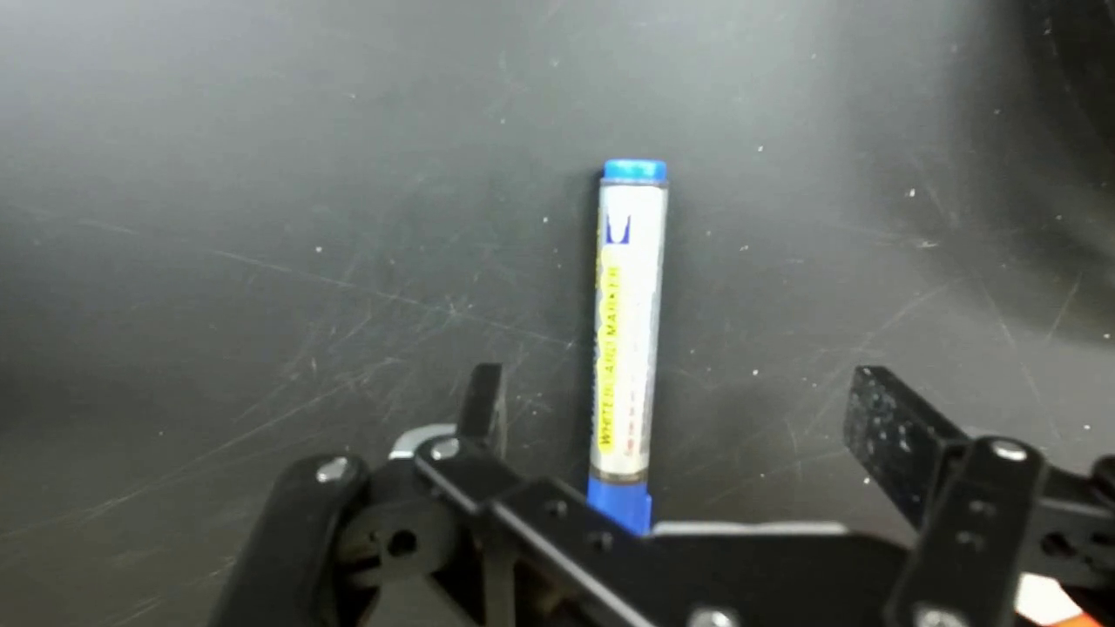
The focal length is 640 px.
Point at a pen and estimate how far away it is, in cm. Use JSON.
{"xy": [630, 330], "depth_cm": 17.8}
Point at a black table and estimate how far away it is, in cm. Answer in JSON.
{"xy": [261, 174], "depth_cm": 17.6}
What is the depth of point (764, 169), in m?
0.19
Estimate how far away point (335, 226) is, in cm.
18.0
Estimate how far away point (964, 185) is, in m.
0.20
